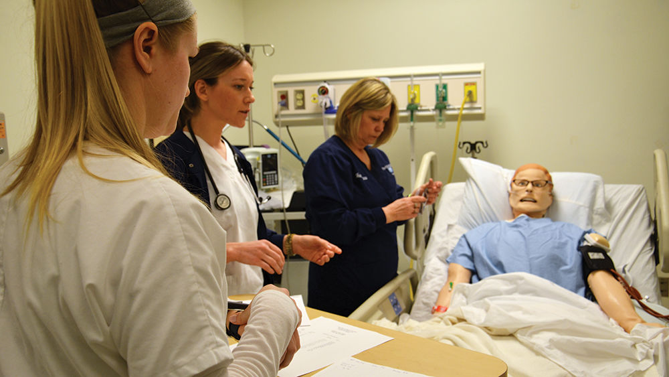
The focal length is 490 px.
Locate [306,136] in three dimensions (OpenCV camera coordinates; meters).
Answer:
(-0.23, -0.43, 4.02)

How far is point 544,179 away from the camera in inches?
111

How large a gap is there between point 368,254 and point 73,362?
5.82 ft

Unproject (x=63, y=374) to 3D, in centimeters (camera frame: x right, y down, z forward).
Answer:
(-30, 21, 54)

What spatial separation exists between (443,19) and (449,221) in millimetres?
1627

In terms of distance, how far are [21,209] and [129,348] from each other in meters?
0.21

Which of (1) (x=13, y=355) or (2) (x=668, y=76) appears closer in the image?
(1) (x=13, y=355)

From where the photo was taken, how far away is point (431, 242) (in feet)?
9.34

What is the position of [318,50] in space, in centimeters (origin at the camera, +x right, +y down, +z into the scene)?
(-13, -110, 390)

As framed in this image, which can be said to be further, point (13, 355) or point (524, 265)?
point (524, 265)

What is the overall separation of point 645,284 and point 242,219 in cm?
202

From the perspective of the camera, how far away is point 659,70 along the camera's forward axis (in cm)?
329

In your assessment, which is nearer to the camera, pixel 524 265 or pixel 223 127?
pixel 223 127

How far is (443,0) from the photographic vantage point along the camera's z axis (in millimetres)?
3629

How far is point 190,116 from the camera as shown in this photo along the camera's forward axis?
162 centimetres

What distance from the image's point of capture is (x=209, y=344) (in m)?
0.52

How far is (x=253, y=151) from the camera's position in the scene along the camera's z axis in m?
3.08

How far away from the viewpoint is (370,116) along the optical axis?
231 centimetres

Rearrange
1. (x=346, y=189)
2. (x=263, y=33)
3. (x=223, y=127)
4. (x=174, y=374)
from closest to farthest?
(x=174, y=374), (x=223, y=127), (x=346, y=189), (x=263, y=33)

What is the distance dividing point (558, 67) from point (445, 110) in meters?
0.95

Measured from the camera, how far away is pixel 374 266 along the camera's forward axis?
226cm

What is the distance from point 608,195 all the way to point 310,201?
1935 millimetres

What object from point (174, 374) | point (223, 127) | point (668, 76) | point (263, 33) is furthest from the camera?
point (263, 33)
